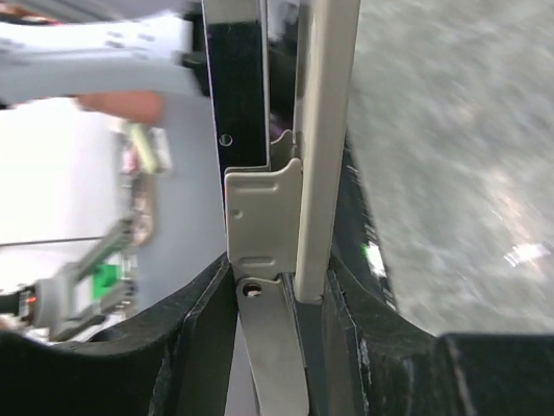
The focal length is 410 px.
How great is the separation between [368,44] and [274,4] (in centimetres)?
18.0

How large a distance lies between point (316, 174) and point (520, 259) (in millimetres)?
247

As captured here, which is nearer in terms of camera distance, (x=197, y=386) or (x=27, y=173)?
(x=197, y=386)

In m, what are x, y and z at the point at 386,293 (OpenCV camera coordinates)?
(0.098, 0.076, 0.360)

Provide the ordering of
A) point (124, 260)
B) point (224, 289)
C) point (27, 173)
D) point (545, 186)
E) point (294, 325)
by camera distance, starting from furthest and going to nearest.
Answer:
1. point (27, 173)
2. point (124, 260)
3. point (545, 186)
4. point (294, 325)
5. point (224, 289)

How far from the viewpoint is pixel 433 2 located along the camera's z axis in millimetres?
367

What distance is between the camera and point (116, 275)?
82.4 cm

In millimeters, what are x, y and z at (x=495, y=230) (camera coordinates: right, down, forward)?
(163, 17, 298)

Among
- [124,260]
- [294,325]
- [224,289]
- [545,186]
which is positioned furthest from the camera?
[124,260]

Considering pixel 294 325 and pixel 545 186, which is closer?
pixel 294 325

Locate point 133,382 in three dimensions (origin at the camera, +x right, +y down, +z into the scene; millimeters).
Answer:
(-19, 23, 55)

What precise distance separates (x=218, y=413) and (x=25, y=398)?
3.12 inches

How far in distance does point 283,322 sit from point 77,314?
35.12 inches

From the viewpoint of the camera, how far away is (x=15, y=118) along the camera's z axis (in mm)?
2108

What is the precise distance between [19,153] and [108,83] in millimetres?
2096

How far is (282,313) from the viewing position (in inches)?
5.32

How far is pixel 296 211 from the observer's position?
116 millimetres

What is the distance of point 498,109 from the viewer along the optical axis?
1.016 ft

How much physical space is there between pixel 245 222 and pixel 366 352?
6.4cm

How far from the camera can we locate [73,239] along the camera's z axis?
2209mm

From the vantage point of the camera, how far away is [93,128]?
7.406 ft

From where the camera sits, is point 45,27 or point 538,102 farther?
point 45,27

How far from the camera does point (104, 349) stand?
0.062m
